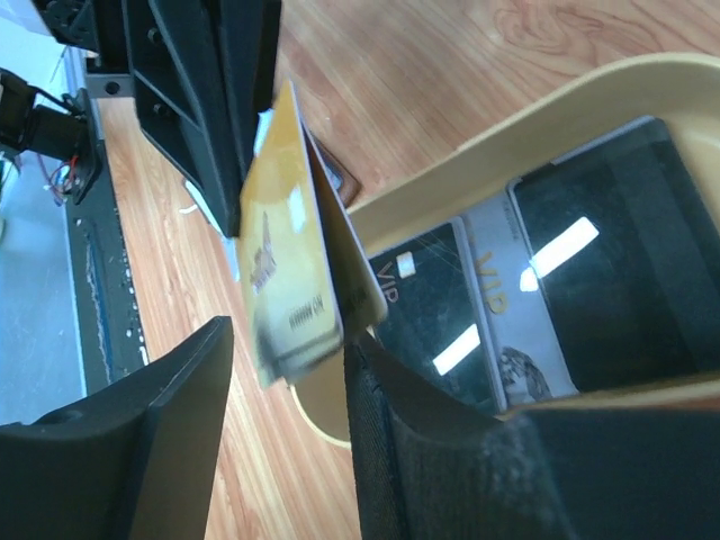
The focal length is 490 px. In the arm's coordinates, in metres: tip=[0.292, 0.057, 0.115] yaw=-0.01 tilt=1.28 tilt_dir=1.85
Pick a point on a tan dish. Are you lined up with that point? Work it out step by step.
Tan dish: at (719, 106)
Going straight down, the gripper lands at: (283, 330)
Error right in the image ≈ 0.111 m
Error up in the image ≈ 0.066 m
Image right, in the arm's axes = (cos(yaw), sin(yaw)) = (cos(-0.01), sin(-0.01)) = (1.000, -0.010)
Image up, in the arm's axes = (-sin(yaw), cos(yaw)) = (0.010, 1.000)
Move = error right × image right + error up × image up = 0.111 × (1.000, -0.010) + 0.066 × (0.010, 1.000) = (0.112, 0.065) m
Target = tip + move = (0.292, 0.057) + (0.112, 0.065) = (0.404, 0.122) m
Length of the move = √(0.112² + 0.065²) = 0.129 m
Lined up (within 0.02 m)? 0.129 ≥ 0.02, so no
